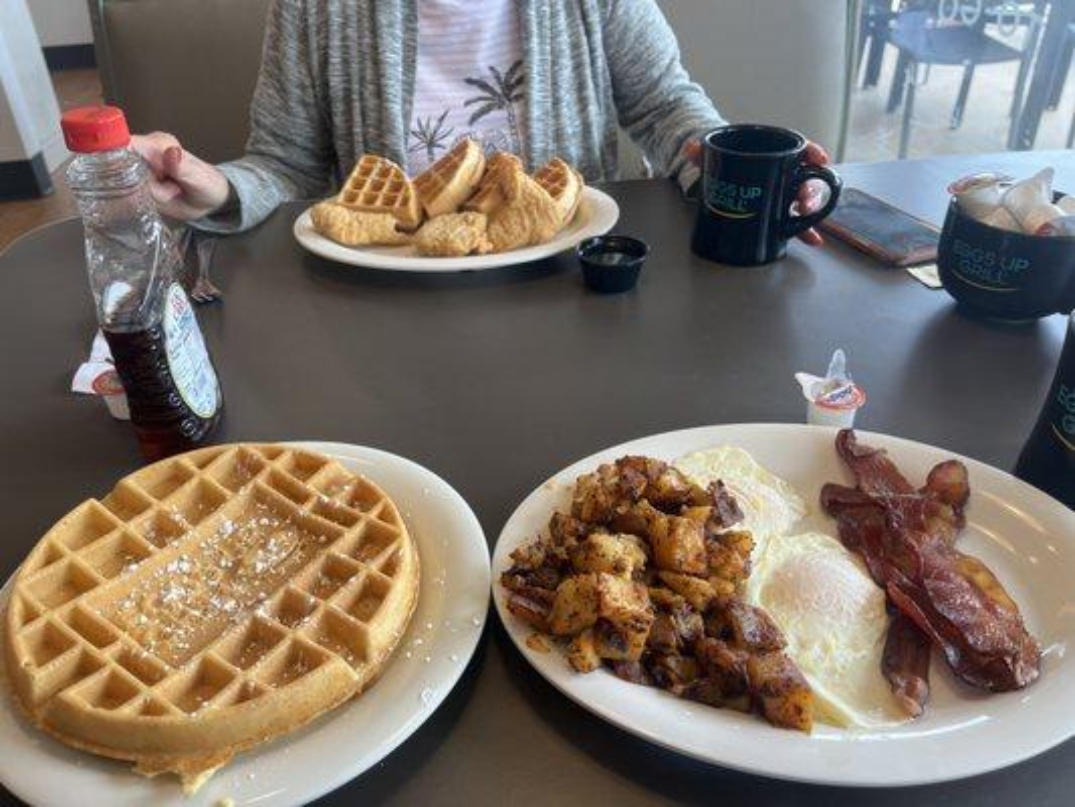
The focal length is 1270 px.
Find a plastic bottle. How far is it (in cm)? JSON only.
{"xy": [140, 289], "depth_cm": 68.8}
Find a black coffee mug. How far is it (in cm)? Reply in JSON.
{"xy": [755, 194], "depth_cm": 85.8}
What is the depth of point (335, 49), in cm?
104.9
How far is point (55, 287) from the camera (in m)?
0.879
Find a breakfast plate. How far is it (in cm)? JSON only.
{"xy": [414, 263], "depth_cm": 87.2}
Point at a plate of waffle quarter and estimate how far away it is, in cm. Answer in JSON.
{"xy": [456, 212], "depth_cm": 92.1}
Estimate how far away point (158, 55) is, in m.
1.187
